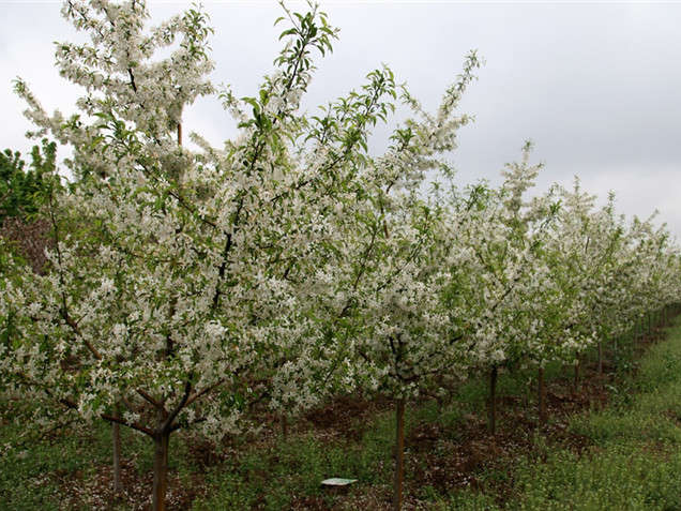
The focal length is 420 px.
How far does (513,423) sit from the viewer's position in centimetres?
1072

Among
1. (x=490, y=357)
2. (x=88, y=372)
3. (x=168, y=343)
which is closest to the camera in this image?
(x=88, y=372)

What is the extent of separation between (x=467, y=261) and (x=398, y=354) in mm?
1883

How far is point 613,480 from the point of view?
754 centimetres

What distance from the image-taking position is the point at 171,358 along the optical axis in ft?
14.8

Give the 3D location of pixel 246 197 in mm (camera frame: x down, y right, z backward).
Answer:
(-600, -966, -4412)

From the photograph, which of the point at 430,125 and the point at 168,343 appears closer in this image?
the point at 168,343

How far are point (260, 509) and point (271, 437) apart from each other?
324 cm

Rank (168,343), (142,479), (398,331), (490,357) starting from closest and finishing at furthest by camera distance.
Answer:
1. (168,343)
2. (398,331)
3. (490,357)
4. (142,479)

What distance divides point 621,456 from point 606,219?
7.69 meters

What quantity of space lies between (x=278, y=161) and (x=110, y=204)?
2079mm

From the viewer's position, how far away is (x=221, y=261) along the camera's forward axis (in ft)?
15.1

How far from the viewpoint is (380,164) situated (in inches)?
246

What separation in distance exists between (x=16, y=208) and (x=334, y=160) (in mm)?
16517

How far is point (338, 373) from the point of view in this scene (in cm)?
543

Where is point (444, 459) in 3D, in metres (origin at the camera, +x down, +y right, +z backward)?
(4.49, 2.31, -9.25)

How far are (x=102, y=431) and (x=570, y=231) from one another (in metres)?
14.8

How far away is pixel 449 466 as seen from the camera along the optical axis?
8.91m

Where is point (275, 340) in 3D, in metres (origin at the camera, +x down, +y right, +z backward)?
(0.89, -0.68, -4.46)

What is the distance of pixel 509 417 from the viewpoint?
11.4m

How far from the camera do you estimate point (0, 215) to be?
14093 millimetres

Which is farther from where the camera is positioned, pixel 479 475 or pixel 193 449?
pixel 193 449
